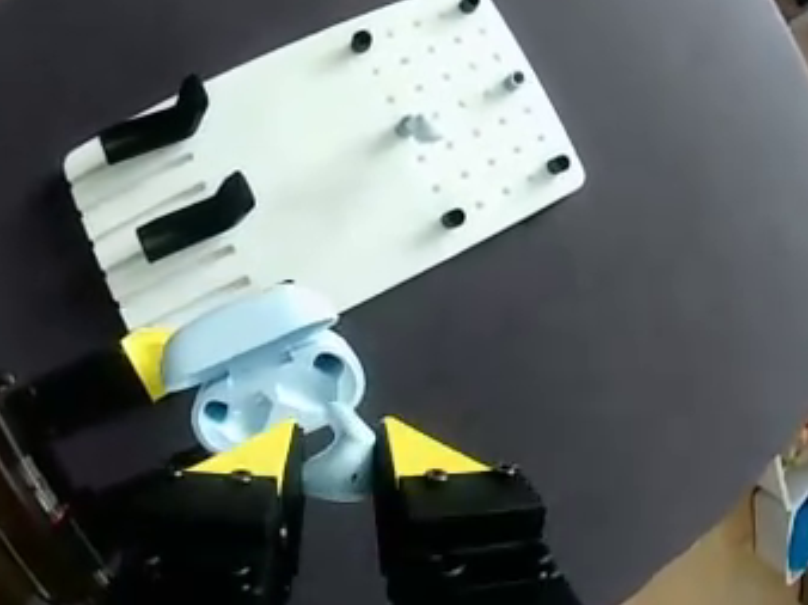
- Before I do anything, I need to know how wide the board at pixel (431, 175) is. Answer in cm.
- 15.8 centimetres
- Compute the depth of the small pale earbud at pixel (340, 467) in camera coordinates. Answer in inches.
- 4.1 inches
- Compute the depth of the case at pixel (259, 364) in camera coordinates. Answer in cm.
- 13.0 centimetres
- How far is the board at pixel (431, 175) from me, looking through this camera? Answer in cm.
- 29.4 centimetres
